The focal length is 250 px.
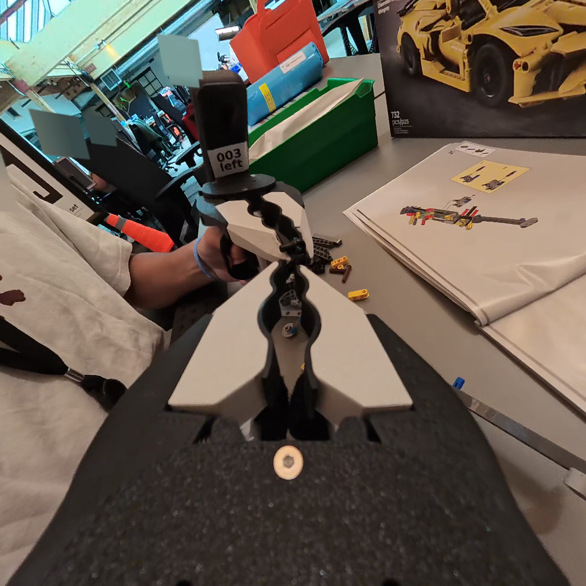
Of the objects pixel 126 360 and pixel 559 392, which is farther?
pixel 126 360

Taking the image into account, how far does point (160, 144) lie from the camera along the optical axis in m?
3.672

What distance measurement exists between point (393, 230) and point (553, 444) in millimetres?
242

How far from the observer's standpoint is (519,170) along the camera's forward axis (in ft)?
0.920

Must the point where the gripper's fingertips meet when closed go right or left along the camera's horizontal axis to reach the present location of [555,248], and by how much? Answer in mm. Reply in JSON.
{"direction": "right", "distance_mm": 221}

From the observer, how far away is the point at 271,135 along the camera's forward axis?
42.0 cm

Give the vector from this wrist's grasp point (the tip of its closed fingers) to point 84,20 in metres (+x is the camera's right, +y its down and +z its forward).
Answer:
(-3.521, -4.584, 3.998)

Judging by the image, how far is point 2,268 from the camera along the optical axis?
22.1 centimetres

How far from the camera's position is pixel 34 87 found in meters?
4.552

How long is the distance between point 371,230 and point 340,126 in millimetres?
225

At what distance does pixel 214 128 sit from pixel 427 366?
0.243m

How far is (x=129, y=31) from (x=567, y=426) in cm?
710.8

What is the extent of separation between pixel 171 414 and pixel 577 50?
438mm

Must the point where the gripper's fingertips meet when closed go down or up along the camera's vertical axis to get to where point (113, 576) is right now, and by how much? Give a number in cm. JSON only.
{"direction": "down", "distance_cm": 5.8}

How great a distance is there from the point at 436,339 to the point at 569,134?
29.6 cm

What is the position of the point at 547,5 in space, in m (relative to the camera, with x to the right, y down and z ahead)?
(0.241, -0.272, 0.232)

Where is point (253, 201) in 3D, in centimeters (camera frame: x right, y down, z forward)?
(-3.7, -8.7, 23.2)

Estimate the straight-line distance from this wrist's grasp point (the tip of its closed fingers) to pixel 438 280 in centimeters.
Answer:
16.1

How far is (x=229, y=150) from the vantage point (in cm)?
23.6

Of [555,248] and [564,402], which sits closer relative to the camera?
[564,402]

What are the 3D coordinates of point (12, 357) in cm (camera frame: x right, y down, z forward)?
(-22.2, 5.1, 19.4)

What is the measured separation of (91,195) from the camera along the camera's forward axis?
244.0cm

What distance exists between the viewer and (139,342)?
1.022 ft

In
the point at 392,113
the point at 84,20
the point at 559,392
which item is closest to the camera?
the point at 559,392

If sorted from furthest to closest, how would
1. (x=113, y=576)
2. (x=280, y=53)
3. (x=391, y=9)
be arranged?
(x=280, y=53), (x=391, y=9), (x=113, y=576)

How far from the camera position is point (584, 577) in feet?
0.395
